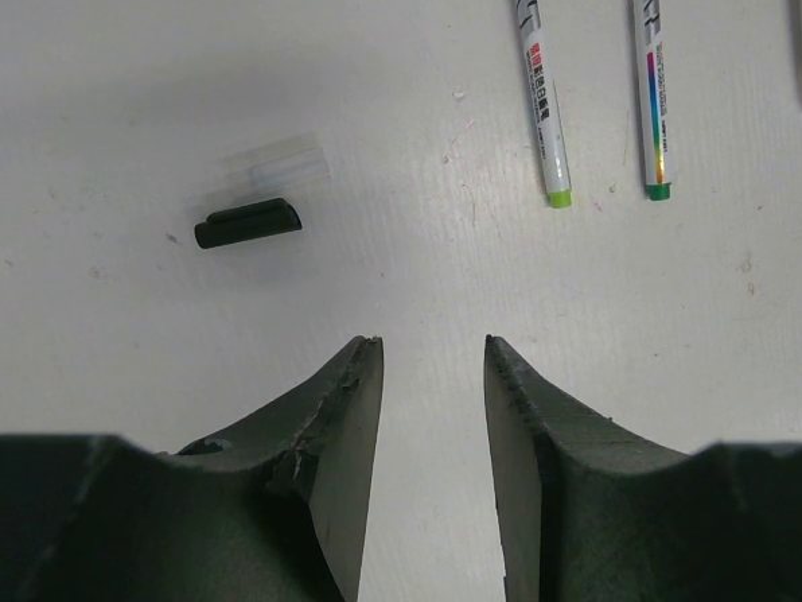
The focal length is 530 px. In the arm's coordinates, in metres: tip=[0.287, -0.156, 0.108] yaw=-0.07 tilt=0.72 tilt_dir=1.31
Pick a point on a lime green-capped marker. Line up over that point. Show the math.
Lime green-capped marker: pixel (545, 107)
Going straight down, the gripper lands at: (401, 290)
Gap right in the picture ≈ 0.061 m
Gap up in the picture ≈ 0.079 m
Picture right, in the arm's axes = (cos(yaw), sin(yaw)) = (cos(-0.07), sin(-0.07)) = (0.998, -0.070)
Picture up, in the arm's axes = (-sin(yaw), cos(yaw)) = (0.070, 0.998)
Move = gap right × picture right + gap up × picture up = 0.061 × (0.998, -0.070) + 0.079 × (0.070, 0.998) = (0.066, 0.075) m
New position = tip + move = (0.287, -0.156) + (0.066, 0.075) = (0.353, -0.081) m
Length of the move = √(0.066² + 0.075²) = 0.100 m
Already lined up (within 0.02 m)? 0.100 ≥ 0.02, so no
